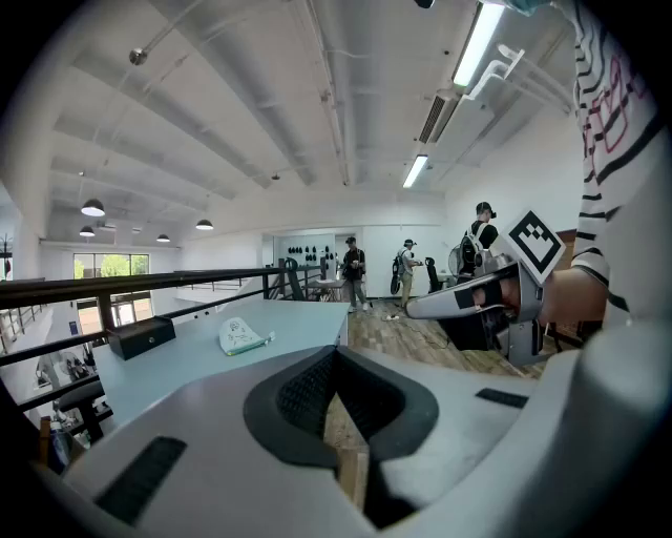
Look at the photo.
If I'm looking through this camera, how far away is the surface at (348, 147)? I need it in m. 2.827 metres
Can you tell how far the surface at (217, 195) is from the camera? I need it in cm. 421.0 centimetres
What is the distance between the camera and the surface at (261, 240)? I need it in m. 5.072 metres
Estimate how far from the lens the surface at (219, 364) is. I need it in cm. 37.5 centimetres
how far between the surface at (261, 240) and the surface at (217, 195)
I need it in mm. 2103 millimetres
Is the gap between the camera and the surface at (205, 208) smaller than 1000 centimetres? yes
